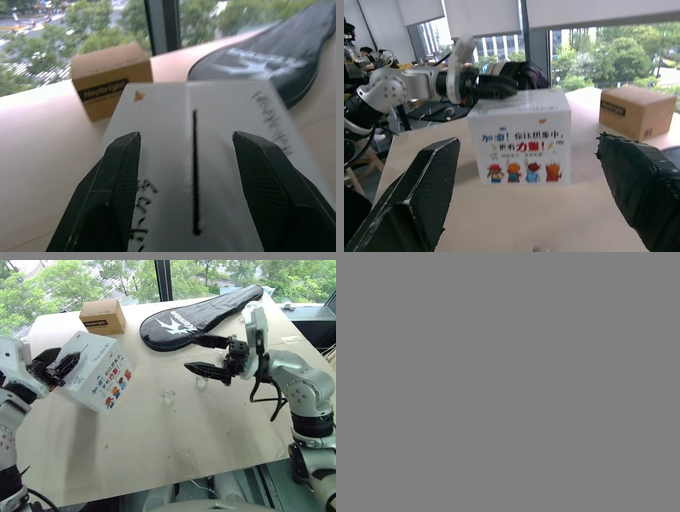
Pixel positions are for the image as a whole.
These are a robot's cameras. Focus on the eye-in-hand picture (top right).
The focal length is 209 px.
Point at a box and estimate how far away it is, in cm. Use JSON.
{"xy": [519, 139], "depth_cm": 33.3}
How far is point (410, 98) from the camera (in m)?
0.360
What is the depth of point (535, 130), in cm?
32.4
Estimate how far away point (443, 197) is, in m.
0.077
